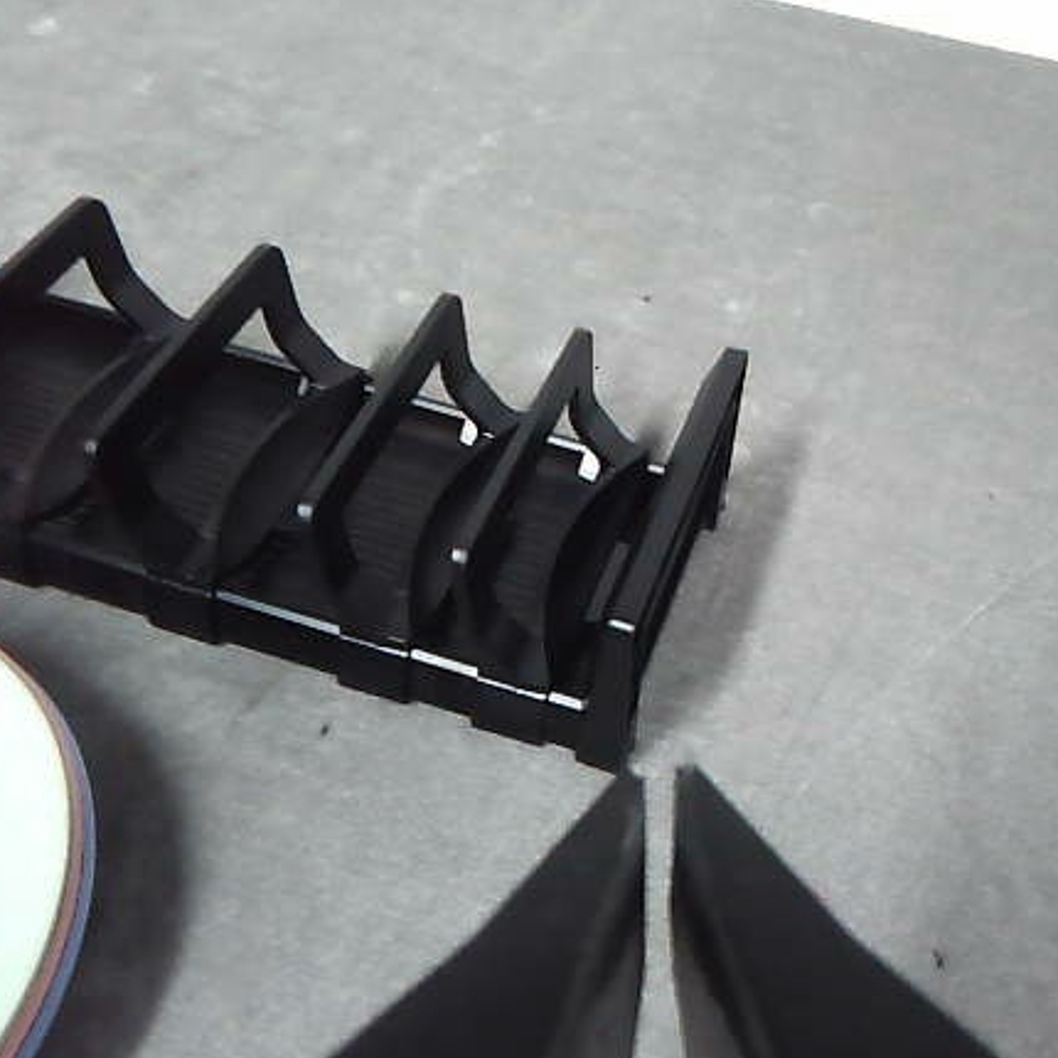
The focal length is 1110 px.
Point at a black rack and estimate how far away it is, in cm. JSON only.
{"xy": [463, 557], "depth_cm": 30.0}
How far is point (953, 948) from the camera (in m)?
0.318
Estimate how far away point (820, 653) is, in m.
0.378
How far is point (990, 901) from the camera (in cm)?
32.8
